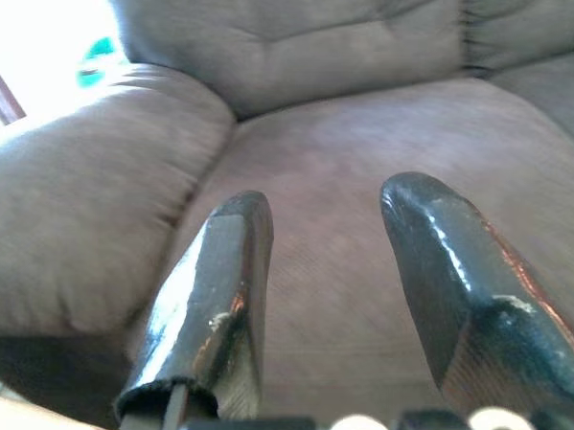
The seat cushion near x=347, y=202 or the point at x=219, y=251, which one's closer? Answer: the point at x=219, y=251
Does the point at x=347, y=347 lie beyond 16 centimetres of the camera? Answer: yes
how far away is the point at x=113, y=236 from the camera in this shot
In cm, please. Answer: 38.1 centimetres
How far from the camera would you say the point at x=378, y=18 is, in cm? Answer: 69.1 centimetres
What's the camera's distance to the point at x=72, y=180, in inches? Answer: 15.7 inches
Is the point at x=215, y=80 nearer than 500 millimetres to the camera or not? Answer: no
